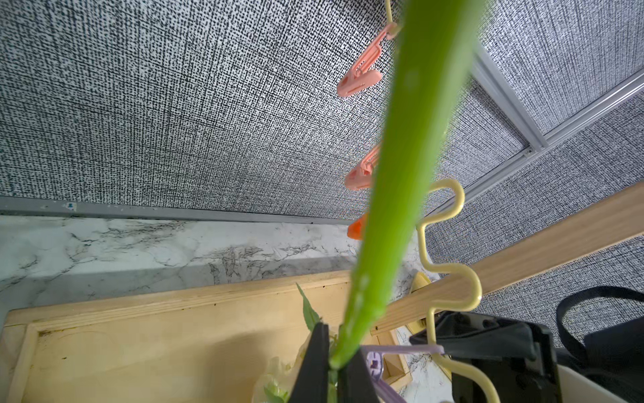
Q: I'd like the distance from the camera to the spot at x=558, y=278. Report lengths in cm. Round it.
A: 65cm.
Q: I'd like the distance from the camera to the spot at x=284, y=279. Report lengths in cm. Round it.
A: 42cm.
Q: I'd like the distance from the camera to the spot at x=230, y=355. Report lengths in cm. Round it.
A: 35cm.
